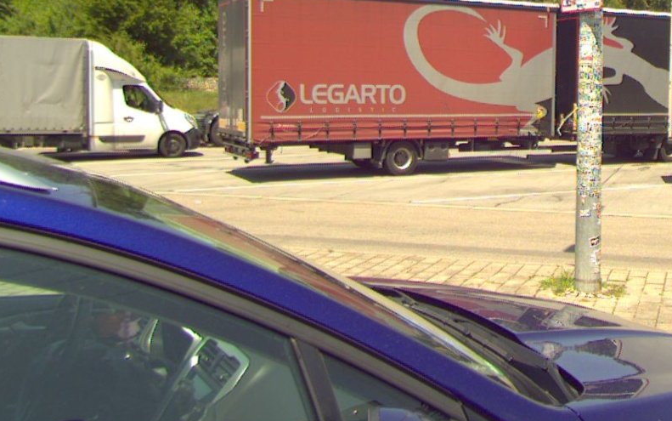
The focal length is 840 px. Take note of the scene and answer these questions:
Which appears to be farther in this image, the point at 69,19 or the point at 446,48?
the point at 69,19

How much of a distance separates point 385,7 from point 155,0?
22086mm

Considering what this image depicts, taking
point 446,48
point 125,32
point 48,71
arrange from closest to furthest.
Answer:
1. point 446,48
2. point 48,71
3. point 125,32

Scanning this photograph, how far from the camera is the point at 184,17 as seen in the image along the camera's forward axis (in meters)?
42.0

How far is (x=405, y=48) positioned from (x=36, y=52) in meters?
10.1

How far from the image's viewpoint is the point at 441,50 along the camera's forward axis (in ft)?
62.8

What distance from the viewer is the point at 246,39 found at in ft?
57.8

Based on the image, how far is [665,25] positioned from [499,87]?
4.44 m

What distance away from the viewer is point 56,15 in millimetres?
38771

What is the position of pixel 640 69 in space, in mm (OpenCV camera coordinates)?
(8154, -3617, 21338)

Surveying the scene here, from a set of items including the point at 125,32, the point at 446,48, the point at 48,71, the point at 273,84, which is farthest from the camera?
the point at 125,32

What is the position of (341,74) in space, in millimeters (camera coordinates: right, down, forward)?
(164, -2860, 18399)

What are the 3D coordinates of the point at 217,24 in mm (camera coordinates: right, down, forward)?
(-2622, -4051, 19315)

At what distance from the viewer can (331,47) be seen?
717 inches

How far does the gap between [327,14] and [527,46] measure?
5192 millimetres

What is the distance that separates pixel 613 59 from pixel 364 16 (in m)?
7.11

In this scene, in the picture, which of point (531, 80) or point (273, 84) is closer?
point (273, 84)

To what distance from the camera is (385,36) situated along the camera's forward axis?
18.6m

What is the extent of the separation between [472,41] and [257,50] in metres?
5.14

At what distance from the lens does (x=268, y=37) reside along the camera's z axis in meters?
17.7

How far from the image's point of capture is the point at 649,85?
21503 mm

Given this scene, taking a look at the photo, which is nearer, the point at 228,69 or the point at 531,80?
the point at 228,69

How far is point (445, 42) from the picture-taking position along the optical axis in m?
19.2
